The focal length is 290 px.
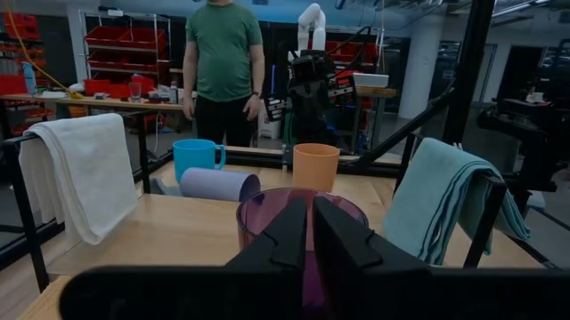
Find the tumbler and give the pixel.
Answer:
[266,209]

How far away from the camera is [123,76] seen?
5.202 metres

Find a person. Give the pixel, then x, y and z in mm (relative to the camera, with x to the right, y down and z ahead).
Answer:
(225, 61), at (-315, -521, 1479)

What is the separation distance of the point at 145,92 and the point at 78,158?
115.20 inches

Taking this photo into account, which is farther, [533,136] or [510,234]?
[533,136]

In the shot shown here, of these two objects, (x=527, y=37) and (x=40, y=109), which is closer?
(x=40, y=109)

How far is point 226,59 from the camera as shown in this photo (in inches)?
58.24

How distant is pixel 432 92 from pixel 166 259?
562.6cm

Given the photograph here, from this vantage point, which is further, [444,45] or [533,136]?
[444,45]

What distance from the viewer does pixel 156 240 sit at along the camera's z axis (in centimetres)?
34.6

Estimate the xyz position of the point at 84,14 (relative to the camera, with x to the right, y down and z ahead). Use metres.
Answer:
(-3.368, -2.464, 4.732)

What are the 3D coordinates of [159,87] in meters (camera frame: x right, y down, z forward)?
(-1.309, -0.776, 2.953)

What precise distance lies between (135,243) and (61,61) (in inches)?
227.75

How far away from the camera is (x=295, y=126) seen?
0.739 meters

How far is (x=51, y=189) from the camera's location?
0.935 ft

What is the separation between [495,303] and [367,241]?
34 mm

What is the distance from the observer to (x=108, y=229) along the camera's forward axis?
1.043 feet

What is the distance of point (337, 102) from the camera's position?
1.961ft

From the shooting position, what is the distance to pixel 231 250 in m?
0.340
